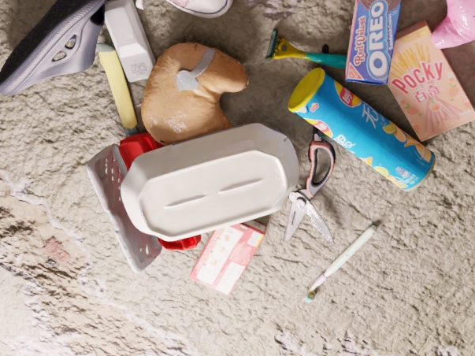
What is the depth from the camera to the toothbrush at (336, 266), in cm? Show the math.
Opposite edges: (377, 222), (304, 300)
Real span across the line of sight ~ 17.3 cm
Span in pixels = sqrt((377 - 304)**2 + (300 - 222)**2) = 107 px
Focal length ~ 720 px
Distance from the camera = focal length * real span / span in pixels = 720 * 17.3 / 107 = 116.4 cm
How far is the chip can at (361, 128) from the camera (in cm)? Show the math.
Opposite edges: (297, 83), (424, 178)
Real span across the line of sight ~ 22.1 cm
Span in pixels = sqrt((424 - 297)**2 + (178 - 83)**2) = 159 px
Distance from the camera = focal length * real span / span in pixels = 720 * 22.1 / 159 = 100.1 cm
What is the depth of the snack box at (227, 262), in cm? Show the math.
Opposite edges: (252, 220), (214, 289)
Real span across the line of sight ~ 13.1 cm
Span in pixels = sqrt((252 - 214)**2 + (289 - 220)**2) = 79 px
Distance from the camera = focal length * real span / span in pixels = 720 * 13.1 / 79 = 119.4 cm
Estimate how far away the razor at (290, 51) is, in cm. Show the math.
Opposite edges: (269, 46), (346, 56)
Real span across the line of sight ~ 10.6 cm
Span in pixels = sqrt((346 - 269)**2 + (56 - 46)**2) = 78 px
Distance from the camera = focal length * real span / span in pixels = 720 * 10.6 / 78 = 97.8 cm
